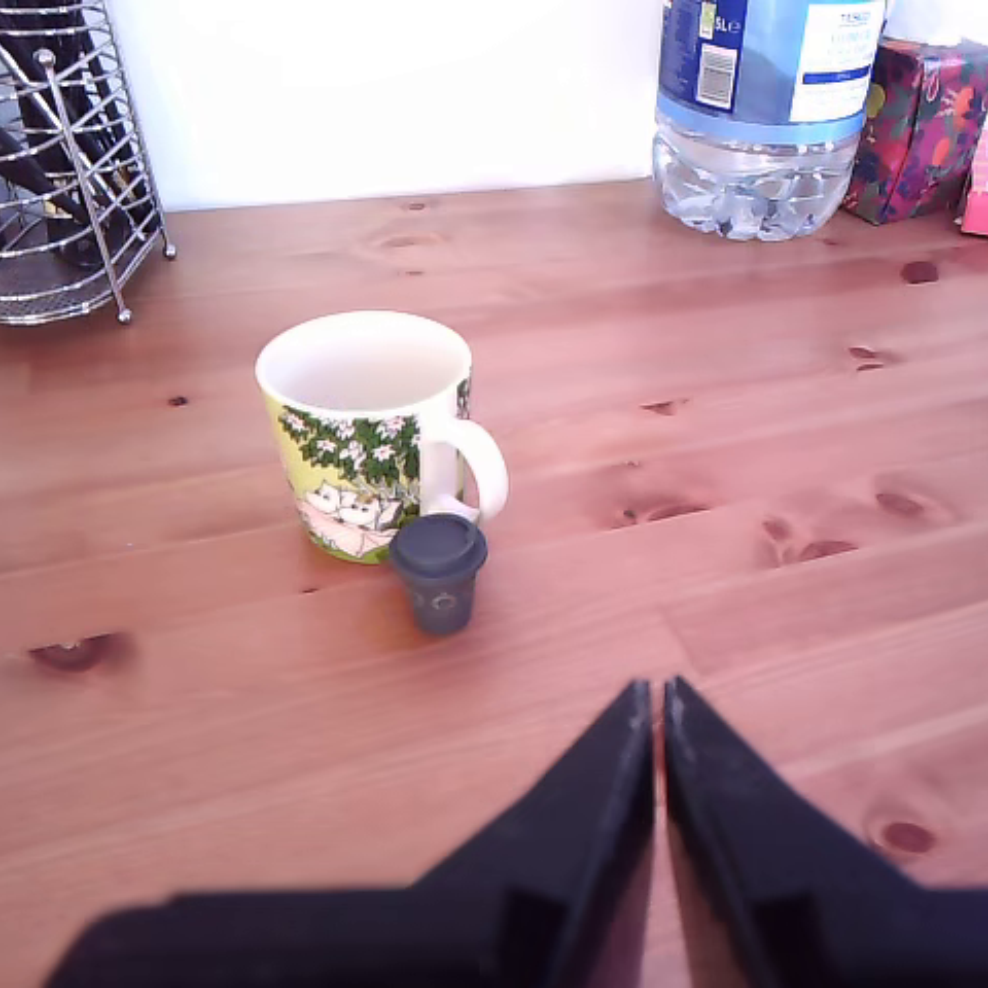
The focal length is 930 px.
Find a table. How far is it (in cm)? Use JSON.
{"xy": [939, 597], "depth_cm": 37.6}
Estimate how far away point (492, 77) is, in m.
0.662
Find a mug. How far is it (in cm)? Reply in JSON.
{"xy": [365, 433], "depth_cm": 31.7}
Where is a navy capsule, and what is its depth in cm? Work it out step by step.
Pixel: (443, 571)
Edges: (424, 514), (466, 622)
Size in the image = sqrt((466 - 424)^2 + (622 - 514)^2) = 116 px
True size ≈ 4.2 cm
Distance = focal length * true size / size in the image = 930 * 4.2 / 116 = 33.7 cm
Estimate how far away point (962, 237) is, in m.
0.624
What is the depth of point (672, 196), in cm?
64.1
